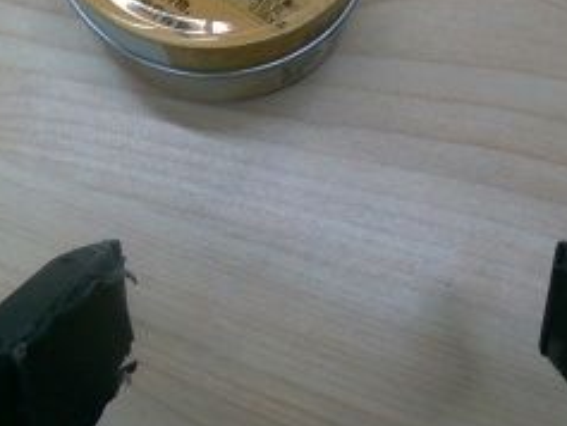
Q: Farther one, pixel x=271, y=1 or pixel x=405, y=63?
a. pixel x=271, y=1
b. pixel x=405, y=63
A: b
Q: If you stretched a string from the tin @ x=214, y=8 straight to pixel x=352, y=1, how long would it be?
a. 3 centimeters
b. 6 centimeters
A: a
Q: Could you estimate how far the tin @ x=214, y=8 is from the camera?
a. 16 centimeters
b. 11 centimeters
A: b
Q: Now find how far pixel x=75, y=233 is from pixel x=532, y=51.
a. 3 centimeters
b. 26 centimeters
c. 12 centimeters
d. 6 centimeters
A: c
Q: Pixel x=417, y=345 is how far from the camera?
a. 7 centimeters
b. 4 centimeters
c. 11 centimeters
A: c
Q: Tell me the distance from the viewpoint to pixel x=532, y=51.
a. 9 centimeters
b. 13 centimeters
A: b
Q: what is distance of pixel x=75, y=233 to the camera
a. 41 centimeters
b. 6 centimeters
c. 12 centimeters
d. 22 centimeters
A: c
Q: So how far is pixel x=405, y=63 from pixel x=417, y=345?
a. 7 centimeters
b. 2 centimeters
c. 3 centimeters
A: a
